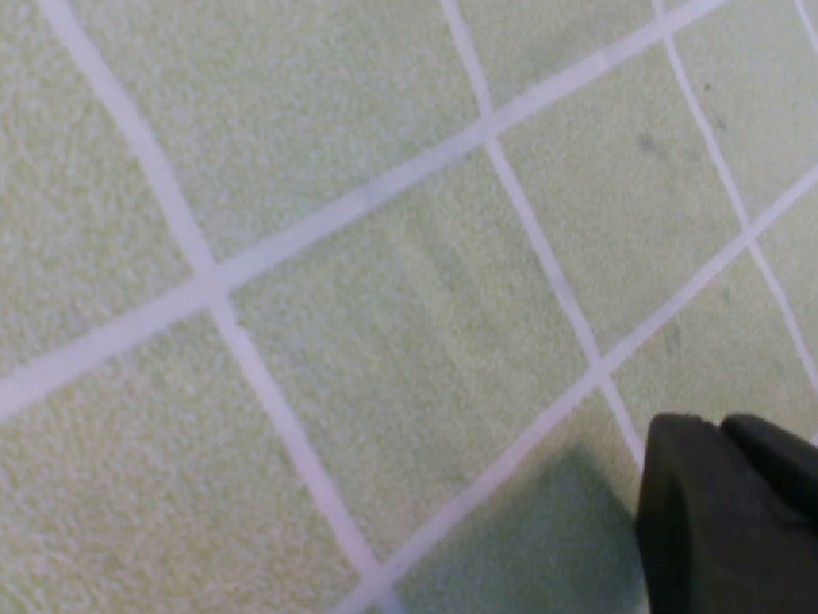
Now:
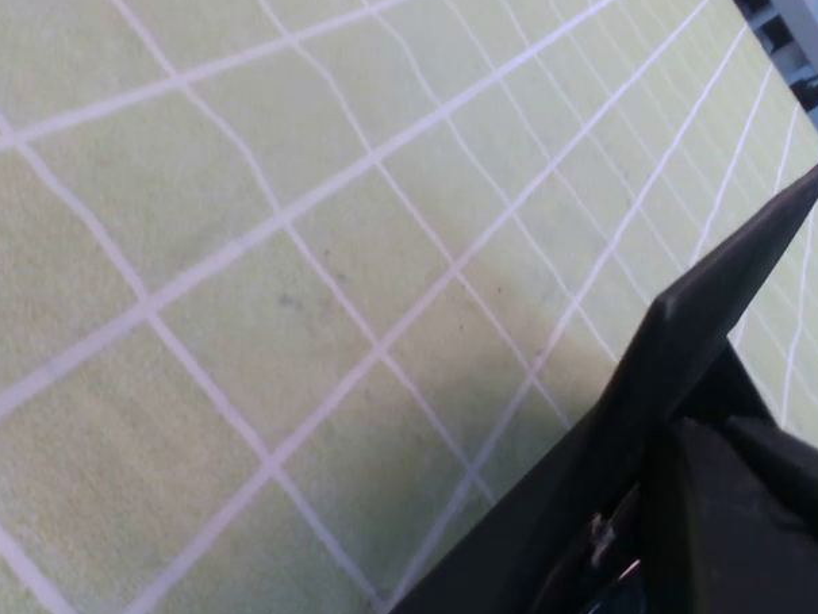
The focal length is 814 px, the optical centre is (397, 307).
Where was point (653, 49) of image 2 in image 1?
out of view
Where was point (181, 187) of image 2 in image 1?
out of view
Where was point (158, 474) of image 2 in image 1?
[472, 359]
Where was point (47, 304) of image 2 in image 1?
[373, 101]
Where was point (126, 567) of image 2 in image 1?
[421, 476]
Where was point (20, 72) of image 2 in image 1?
out of view
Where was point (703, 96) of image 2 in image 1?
out of view
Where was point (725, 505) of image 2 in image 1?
on the gripper
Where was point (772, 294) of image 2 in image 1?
out of view
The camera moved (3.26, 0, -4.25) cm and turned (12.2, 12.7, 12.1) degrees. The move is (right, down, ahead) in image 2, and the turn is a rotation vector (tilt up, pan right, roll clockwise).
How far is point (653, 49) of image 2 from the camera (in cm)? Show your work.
In image 1: out of view, so can't triangulate
Depth ~ 45.6 cm
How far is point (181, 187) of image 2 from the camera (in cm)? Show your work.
In image 1: out of view, so can't triangulate
Depth ~ 17.6 cm
